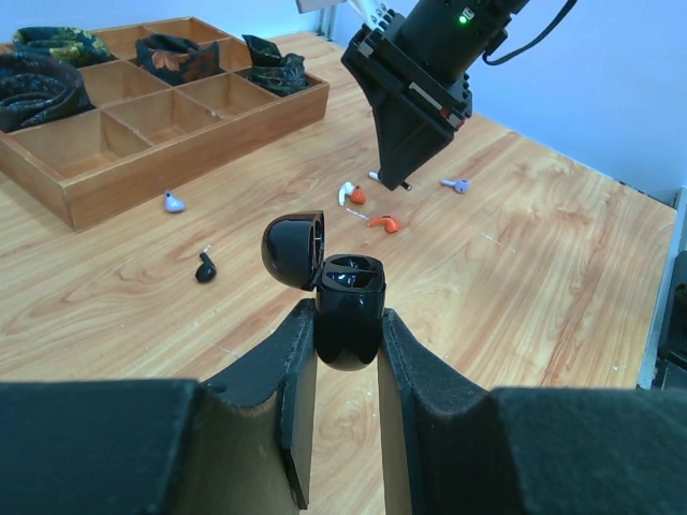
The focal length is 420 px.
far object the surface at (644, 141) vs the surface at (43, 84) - The surface at (644, 141).
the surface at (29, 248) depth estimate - 32.7cm.
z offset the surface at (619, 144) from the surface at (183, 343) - 37.7cm.
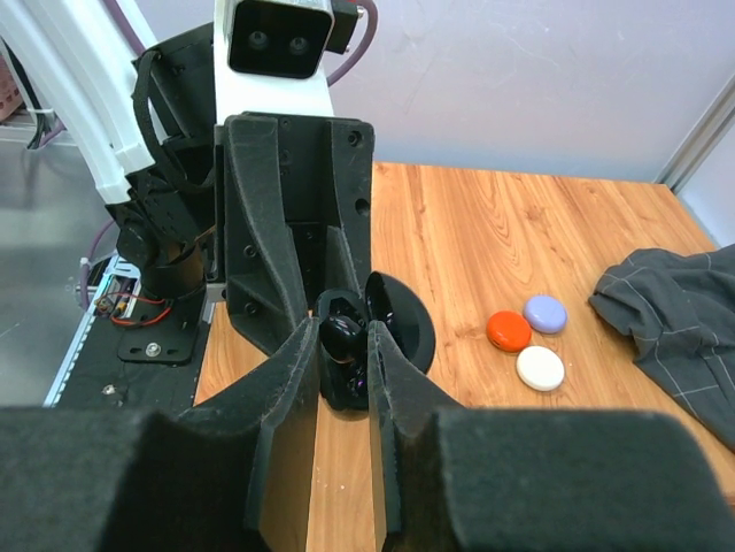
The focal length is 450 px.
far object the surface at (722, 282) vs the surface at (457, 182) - The surface at (457, 182).
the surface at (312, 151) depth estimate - 21.4cm.
